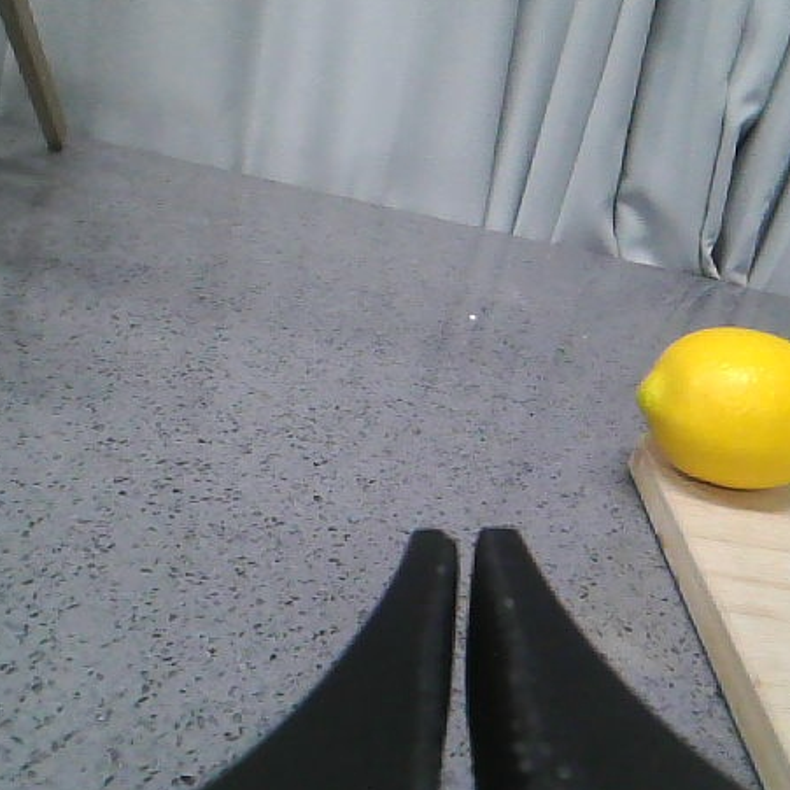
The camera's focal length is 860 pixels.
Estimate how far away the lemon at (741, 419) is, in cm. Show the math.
True span ≈ 6.4 cm
Edge pixels: (741, 328), (741, 487)
Apparent span = 487 - 328 = 159 px
Distance = focal length * true span / apparent span = 860 * 6.4 / 159 = 34.6 cm
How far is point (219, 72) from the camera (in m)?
0.652
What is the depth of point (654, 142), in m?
0.686
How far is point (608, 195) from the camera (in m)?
0.700
